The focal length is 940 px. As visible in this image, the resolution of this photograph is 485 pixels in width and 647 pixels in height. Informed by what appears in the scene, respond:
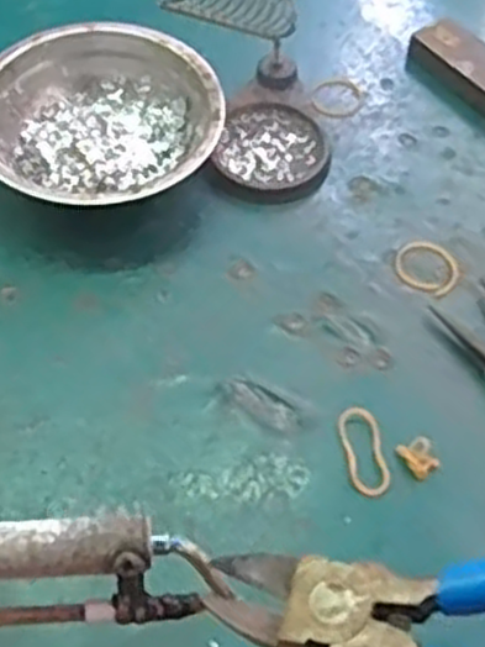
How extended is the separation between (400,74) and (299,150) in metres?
0.086

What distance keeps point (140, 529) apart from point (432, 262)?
0.278m

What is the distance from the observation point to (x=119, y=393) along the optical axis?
1.370 feet

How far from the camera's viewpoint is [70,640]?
36.5 centimetres

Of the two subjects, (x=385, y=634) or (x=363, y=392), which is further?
(x=363, y=392)

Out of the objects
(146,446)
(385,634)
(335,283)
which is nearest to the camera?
(385,634)

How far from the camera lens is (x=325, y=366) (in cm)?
43.2

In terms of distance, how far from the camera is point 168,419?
0.415 metres

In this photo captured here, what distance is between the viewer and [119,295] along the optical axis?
17.52 inches

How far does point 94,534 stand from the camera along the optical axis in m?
0.222

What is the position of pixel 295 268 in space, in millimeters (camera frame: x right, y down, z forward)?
(26, -27, 460)

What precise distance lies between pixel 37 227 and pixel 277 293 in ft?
0.403

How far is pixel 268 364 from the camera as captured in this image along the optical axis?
0.431m

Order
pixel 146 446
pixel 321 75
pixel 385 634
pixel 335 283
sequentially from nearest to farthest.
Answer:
pixel 385 634
pixel 146 446
pixel 335 283
pixel 321 75

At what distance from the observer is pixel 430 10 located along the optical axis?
1.843 ft

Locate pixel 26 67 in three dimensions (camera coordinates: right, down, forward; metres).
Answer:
(-0.115, -0.136, 0.483)

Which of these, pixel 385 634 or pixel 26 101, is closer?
pixel 385 634

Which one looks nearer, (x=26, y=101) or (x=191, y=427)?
(x=191, y=427)

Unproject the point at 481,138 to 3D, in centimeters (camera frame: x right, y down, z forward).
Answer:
(12.8, -10.0, 50.9)

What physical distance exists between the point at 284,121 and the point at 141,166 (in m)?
0.086

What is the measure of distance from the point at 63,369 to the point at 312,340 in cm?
11.4

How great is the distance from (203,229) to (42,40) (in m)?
0.135

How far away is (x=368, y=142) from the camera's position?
0.502 meters
